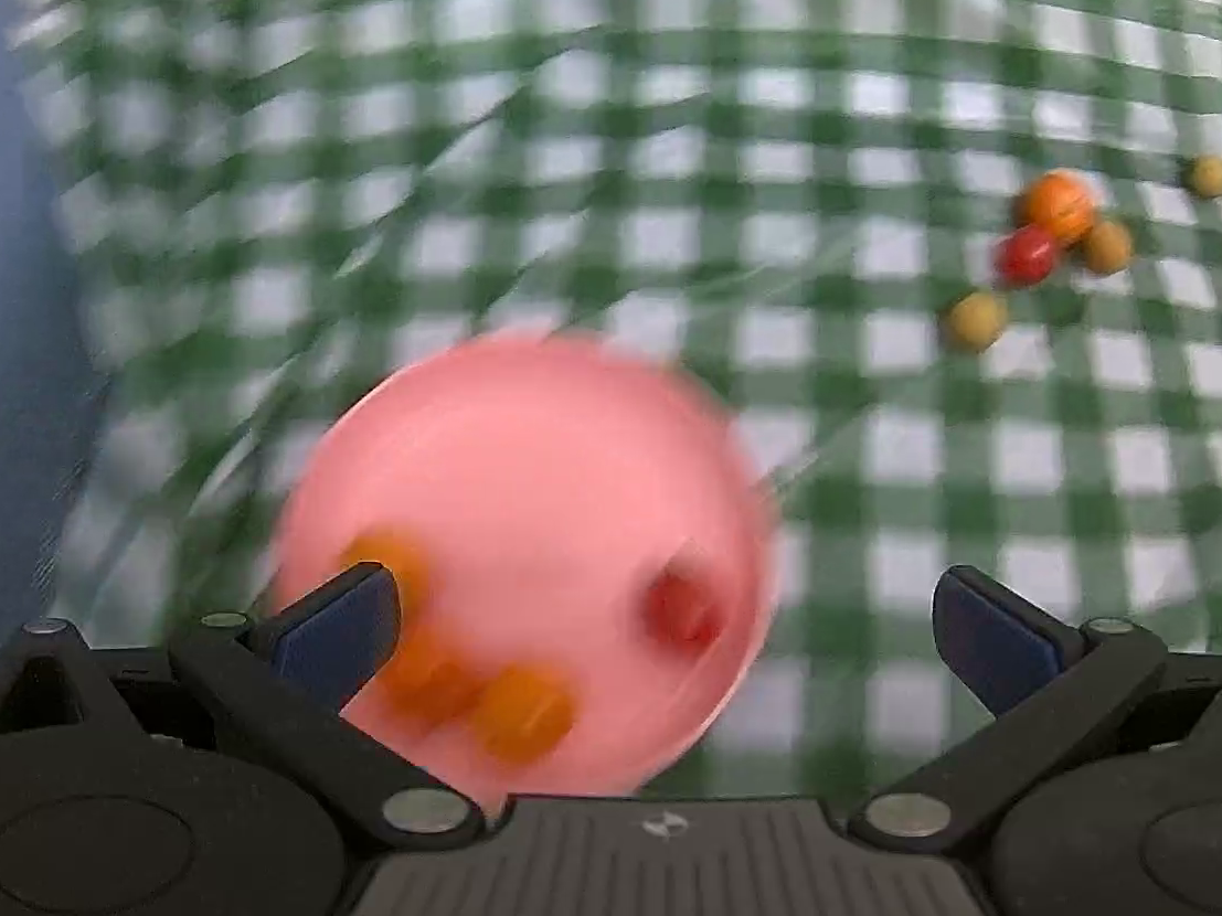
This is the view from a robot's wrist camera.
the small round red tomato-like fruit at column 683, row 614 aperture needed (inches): 1.3
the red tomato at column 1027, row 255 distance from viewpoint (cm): 39.1
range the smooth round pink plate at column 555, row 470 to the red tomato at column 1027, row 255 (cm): 25.7
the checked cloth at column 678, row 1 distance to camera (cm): 47.1
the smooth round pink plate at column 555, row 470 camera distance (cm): 34.5
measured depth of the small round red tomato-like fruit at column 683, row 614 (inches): 11.7
